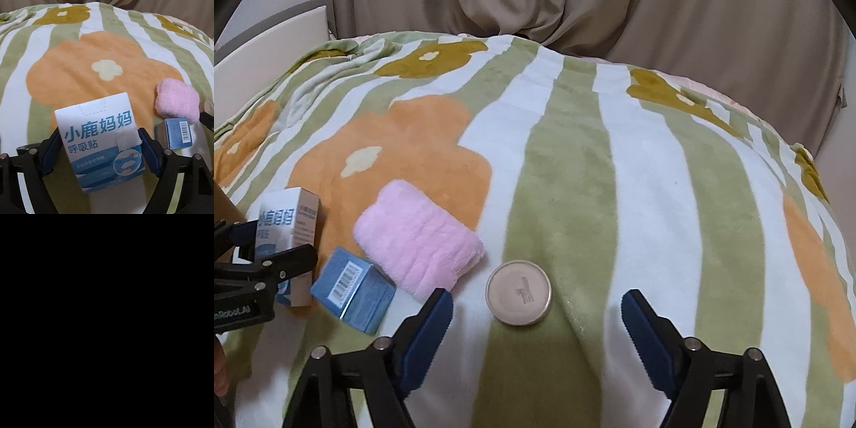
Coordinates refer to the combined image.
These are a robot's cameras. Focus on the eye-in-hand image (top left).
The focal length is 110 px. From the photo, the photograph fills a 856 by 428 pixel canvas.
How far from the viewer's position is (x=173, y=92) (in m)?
0.129

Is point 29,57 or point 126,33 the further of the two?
point 126,33

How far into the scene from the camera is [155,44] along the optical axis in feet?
0.777

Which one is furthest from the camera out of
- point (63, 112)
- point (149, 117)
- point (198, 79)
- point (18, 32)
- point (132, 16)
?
point (132, 16)

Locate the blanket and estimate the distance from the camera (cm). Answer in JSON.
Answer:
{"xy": [67, 63], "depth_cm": 16.6}

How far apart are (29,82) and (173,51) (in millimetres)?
305

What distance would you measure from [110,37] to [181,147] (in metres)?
0.246

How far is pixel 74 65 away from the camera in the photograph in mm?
163

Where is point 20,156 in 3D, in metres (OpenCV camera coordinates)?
(-0.066, 0.040, 0.063)

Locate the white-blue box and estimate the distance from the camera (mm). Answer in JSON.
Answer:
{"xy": [101, 139], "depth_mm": 91}

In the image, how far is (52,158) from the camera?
0.077m

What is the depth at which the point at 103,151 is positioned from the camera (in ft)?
0.296

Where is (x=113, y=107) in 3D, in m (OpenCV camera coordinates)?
(0.006, 0.000, 0.095)

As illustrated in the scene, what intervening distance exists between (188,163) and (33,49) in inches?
12.62

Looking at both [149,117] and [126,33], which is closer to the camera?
[149,117]

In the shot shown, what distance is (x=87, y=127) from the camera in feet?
0.293

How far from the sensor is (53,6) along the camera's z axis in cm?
38.1

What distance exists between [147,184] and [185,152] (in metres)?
0.073

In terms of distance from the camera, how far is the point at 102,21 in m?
0.301
